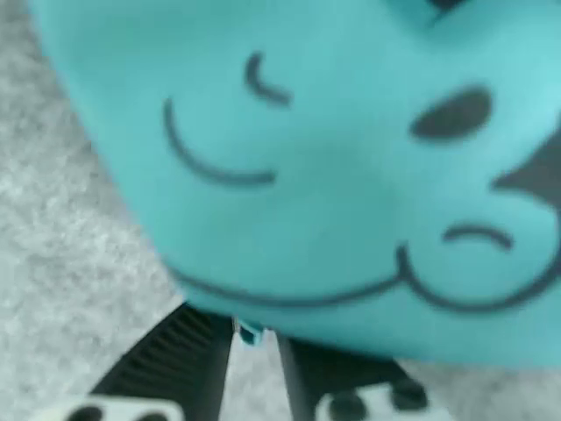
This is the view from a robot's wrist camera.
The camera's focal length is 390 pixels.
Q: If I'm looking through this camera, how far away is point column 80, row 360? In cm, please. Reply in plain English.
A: In this image, the depth of point column 80, row 360 is roughly 14.5cm.
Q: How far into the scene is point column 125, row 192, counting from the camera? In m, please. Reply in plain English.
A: From the lens, point column 125, row 192 is about 0.111m away.
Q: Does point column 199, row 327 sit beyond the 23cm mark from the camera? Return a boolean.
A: false
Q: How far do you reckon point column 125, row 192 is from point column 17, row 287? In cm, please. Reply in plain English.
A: distance from point column 125, row 192 to point column 17, row 287 is roughly 5.4cm
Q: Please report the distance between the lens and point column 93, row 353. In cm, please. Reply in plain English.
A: Point column 93, row 353 is at a depth of 14.4cm.
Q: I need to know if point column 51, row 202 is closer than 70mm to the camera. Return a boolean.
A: false
